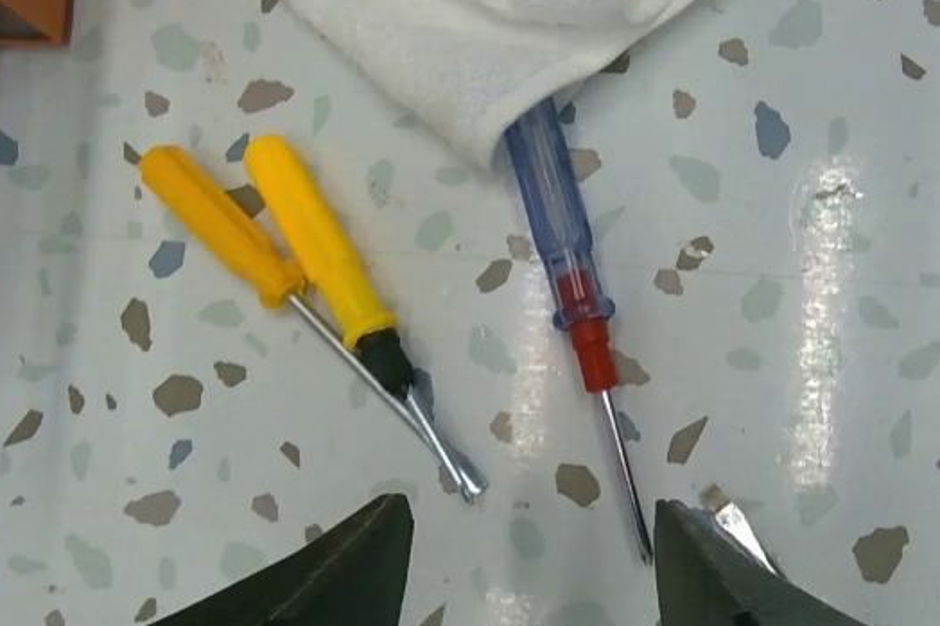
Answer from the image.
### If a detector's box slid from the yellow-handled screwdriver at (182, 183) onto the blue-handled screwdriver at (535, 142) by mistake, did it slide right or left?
Right.

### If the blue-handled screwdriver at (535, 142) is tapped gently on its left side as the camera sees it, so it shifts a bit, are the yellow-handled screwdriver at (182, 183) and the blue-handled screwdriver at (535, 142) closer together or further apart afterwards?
Further apart.

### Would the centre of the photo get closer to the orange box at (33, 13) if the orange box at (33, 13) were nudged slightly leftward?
No.

